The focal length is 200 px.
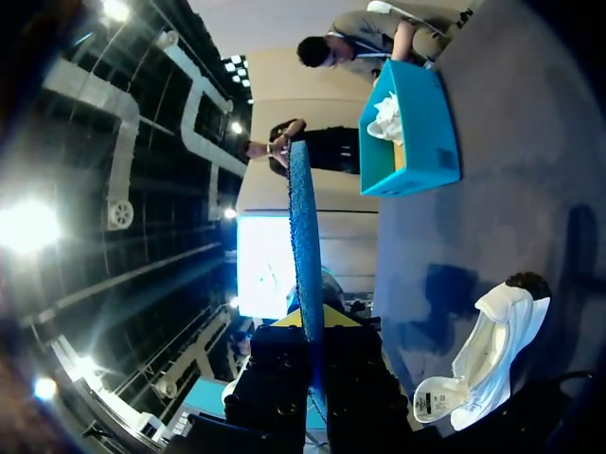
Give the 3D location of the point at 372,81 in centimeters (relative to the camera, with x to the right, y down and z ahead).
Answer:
(38.0, -102.7, 102.9)

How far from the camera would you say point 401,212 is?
0.662 meters

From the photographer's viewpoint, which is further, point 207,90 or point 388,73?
point 207,90

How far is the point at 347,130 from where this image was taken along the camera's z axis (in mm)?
1695

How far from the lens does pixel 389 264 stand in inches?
30.34

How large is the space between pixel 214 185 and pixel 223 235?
1345 millimetres

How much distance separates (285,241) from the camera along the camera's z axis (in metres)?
1.901

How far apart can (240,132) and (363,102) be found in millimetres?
3756

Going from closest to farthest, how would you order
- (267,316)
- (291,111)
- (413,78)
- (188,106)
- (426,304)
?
(413,78), (426,304), (267,316), (291,111), (188,106)

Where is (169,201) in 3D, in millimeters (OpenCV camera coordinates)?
(-2967, -626, 3205)

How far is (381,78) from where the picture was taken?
0.390m

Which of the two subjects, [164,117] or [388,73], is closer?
[388,73]

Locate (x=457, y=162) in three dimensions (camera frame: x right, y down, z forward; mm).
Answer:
(298, -149, 324)

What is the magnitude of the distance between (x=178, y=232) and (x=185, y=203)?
2.077ft

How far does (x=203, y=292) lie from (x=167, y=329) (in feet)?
4.680

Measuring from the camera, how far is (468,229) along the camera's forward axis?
31.5cm

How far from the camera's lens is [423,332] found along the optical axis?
44.8 centimetres

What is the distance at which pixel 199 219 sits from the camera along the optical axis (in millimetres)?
4091

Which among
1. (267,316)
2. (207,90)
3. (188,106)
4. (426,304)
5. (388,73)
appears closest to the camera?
(388,73)

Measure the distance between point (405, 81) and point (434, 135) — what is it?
5.62 inches

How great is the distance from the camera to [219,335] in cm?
451.0

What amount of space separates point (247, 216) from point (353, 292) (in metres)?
1.461

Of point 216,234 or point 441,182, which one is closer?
point 441,182
